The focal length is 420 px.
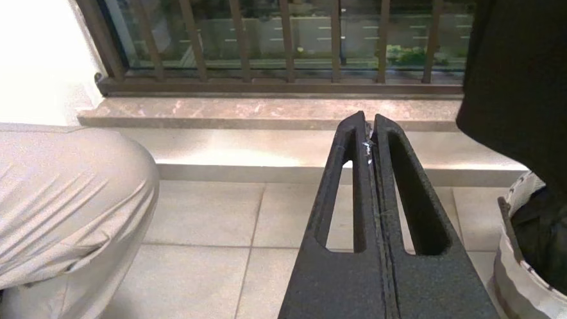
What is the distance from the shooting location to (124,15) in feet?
3.97

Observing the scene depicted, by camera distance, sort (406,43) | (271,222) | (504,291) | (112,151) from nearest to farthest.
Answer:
(112,151)
(504,291)
(406,43)
(271,222)

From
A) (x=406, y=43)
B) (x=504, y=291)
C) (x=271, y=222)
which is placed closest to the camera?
(x=504, y=291)

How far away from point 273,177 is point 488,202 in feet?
2.15

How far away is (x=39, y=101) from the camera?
3.957ft

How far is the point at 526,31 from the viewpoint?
1.672ft

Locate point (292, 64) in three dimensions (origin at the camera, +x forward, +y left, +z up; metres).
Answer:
(1.148, -0.028, 0.260)

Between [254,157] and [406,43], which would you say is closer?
[406,43]

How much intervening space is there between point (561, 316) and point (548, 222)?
0.17 metres

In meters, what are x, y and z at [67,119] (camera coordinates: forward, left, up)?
(1.276, 0.613, 0.115)

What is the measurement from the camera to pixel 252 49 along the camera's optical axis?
1177 millimetres

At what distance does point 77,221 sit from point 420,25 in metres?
0.89

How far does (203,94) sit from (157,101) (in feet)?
0.45

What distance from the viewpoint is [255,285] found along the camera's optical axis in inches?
44.02

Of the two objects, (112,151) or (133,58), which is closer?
(112,151)

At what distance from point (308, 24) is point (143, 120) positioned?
1.758 ft

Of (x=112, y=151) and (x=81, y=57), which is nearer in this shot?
(x=112, y=151)

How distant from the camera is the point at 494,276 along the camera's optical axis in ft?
3.04

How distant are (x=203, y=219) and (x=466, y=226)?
762 millimetres

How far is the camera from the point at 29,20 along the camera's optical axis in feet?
3.58

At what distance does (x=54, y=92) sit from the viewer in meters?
1.23

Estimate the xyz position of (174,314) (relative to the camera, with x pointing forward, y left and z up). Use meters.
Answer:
(1.095, 0.267, -0.385)

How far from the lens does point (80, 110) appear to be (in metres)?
1.27
